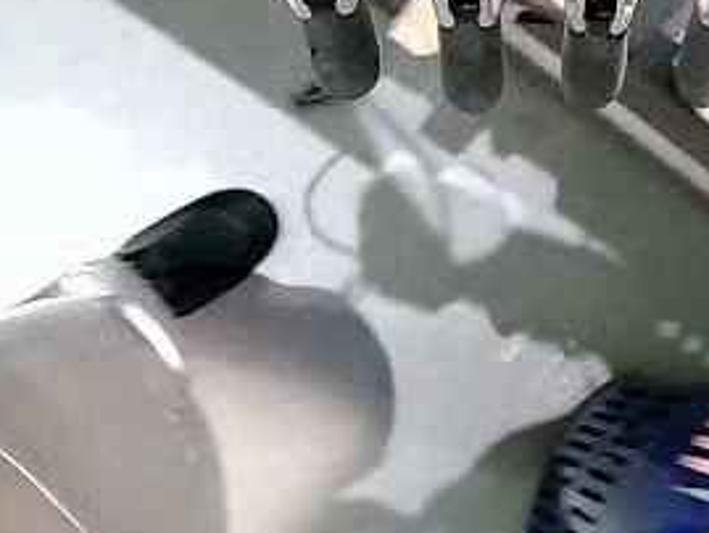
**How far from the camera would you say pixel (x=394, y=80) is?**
66.5 cm.

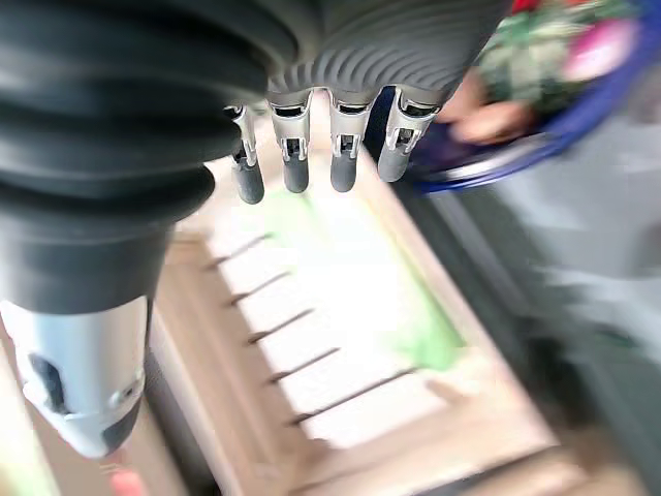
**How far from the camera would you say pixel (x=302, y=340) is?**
55.3 cm.

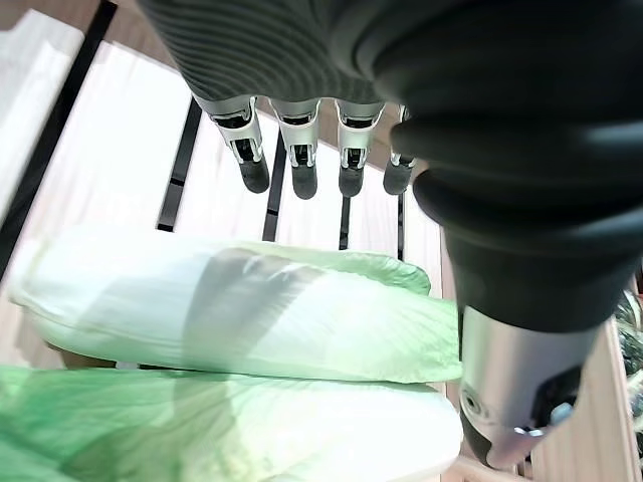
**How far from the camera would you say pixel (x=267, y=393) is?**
17.7 cm.

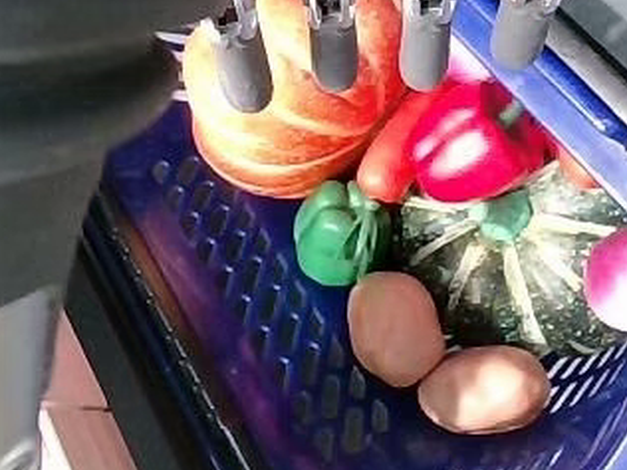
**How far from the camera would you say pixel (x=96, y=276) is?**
40.8 cm.

